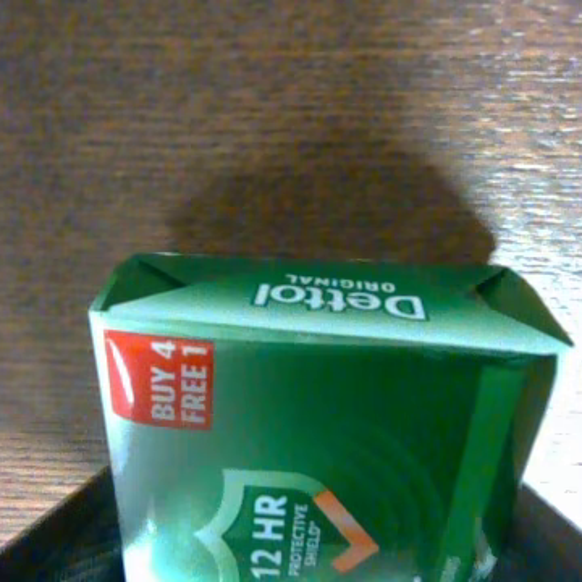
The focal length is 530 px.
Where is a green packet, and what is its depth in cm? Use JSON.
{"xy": [324, 388], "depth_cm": 5.8}
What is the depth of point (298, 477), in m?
0.063
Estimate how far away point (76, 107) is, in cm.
7.2
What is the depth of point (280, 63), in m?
0.069
